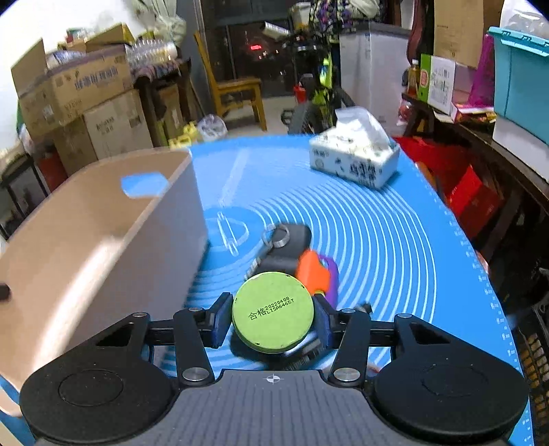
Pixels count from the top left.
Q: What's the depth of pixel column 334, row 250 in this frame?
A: 27.6 cm
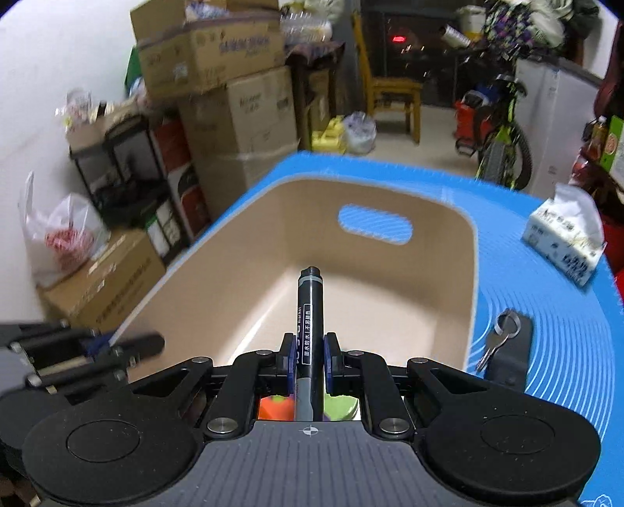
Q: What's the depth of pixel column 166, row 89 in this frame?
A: 66.7 cm
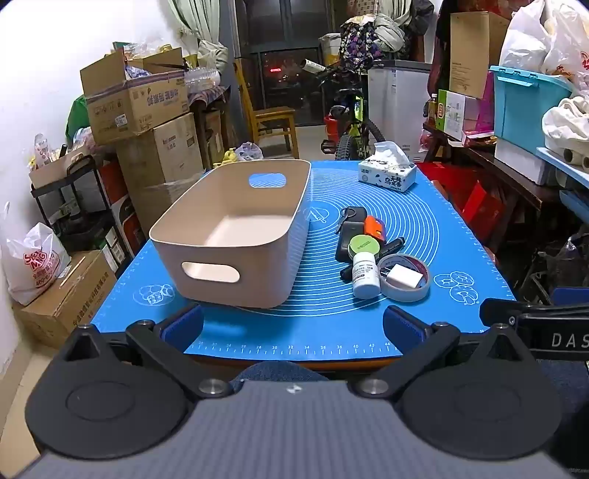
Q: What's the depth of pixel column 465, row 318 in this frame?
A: 30.7 cm
